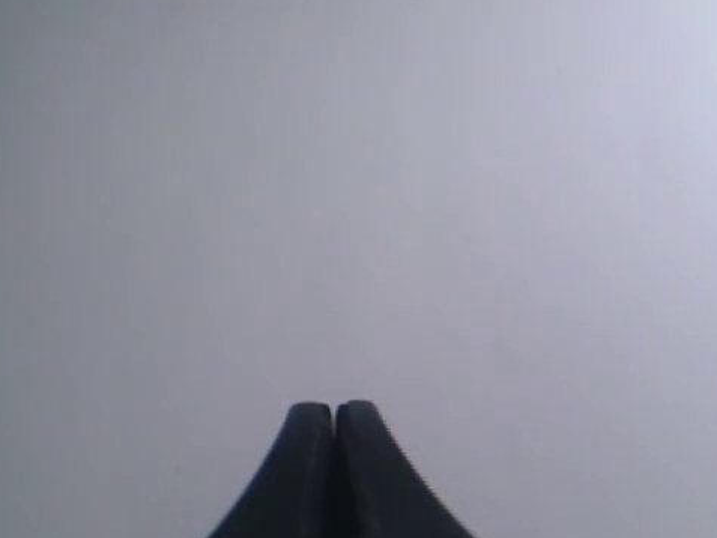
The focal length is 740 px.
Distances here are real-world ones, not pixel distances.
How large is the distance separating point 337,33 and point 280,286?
6.05 inches

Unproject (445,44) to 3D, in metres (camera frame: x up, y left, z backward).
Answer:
(0.131, -0.051, -0.433)

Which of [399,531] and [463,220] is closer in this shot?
[399,531]

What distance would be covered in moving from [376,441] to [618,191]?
35.3 centimetres

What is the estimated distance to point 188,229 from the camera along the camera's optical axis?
429 millimetres

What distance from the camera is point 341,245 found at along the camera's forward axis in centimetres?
42.3

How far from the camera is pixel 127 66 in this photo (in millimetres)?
440

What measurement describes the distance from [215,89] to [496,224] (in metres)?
0.183

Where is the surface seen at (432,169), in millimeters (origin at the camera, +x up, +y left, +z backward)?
(57, -42, -425)

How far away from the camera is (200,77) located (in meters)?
0.438

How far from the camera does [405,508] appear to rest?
8.5 cm

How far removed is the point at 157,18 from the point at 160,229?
0.424ft

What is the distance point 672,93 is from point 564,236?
0.100 meters

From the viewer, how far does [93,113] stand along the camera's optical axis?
438 millimetres

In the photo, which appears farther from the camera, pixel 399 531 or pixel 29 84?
pixel 29 84

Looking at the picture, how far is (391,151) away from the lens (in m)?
0.428

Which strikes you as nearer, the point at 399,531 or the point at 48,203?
the point at 399,531

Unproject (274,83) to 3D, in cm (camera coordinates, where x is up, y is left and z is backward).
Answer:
(11.0, 5.0, -43.6)

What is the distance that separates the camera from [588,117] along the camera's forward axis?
42.3 cm

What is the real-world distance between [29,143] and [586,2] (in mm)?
337

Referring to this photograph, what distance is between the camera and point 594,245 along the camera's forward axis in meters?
0.416
